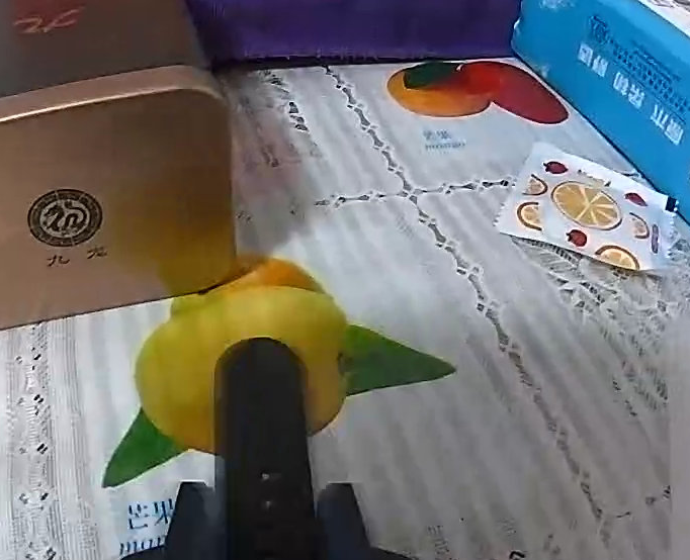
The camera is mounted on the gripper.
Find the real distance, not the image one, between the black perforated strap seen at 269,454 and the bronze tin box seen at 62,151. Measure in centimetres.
About 7.7 cm, straight-line.
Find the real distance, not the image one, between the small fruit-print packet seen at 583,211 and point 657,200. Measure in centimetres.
About 4.1 cm, straight-line.
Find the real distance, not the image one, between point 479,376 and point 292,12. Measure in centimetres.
About 16.5 cm, straight-line.
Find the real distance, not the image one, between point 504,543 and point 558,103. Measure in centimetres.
About 20.9 cm, straight-line.
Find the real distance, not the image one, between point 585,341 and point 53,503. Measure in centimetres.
About 14.3 cm, straight-line.
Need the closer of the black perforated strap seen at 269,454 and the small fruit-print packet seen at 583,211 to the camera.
The nearer one is the black perforated strap.
